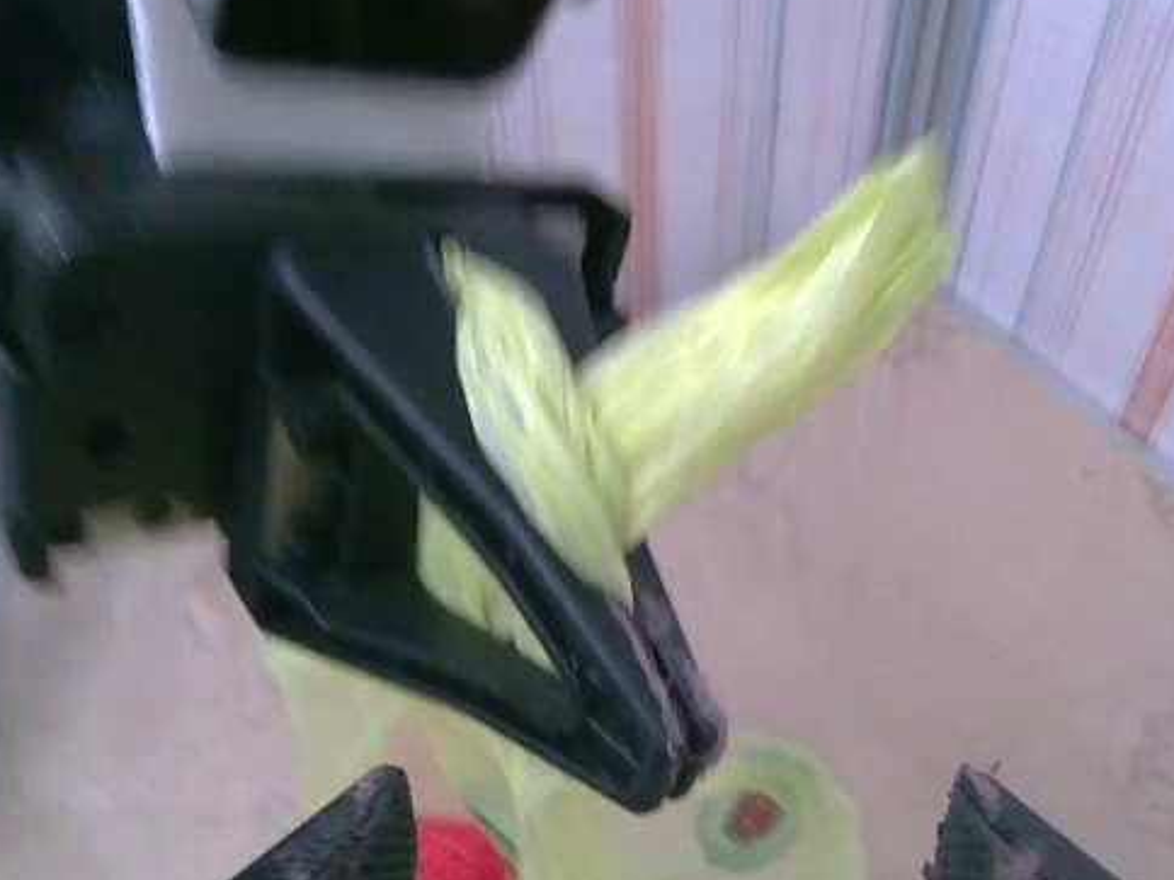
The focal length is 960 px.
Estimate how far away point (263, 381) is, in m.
0.128
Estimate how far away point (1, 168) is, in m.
0.121
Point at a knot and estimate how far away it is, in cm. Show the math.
Position in the image: (542, 432)
Opposite edges: (484, 450), (585, 398)
Apparent size = √((585 − 484)² + (450 − 398)²) = 114 px
True size ≈ 1.4 cm
Depth = focal length × true size ÷ apparent size = 960 × 1.4 ÷ 114 = 11.8 cm
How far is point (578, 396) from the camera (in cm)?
11.0
